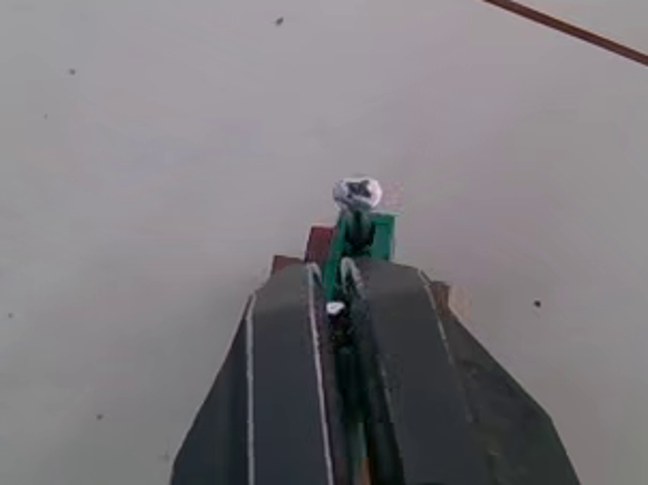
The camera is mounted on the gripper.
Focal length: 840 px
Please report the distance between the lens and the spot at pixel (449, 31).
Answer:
0.192 m
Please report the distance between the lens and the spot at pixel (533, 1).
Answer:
0.197 m
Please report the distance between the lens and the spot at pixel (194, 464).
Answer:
0.071 m
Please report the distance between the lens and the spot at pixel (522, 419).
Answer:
0.071 m
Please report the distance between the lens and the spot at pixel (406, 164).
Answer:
0.169 m
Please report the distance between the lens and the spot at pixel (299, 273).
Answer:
0.090 m
